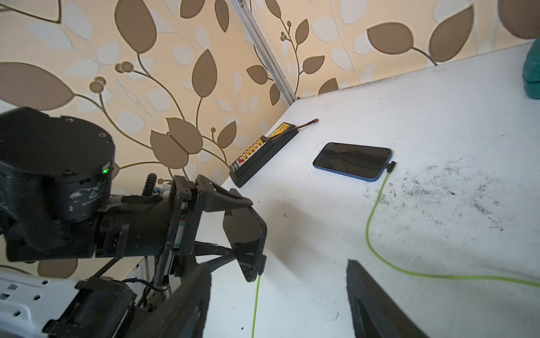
Prompt: What's the horizontal offset of the small black plug located at 261,265 from the tool tip in this view?
Response: Estimate: 1.7cm left.

Prompt: Looking at this frame, should the TCP go left to align with the glossy black phone located at 248,237? (Y/N)
Response: Y

Prompt: What is the lateral distance, with direction, from the gripper tips to the angled plug located at 391,166?
Response: Maybe 19.3cm right.

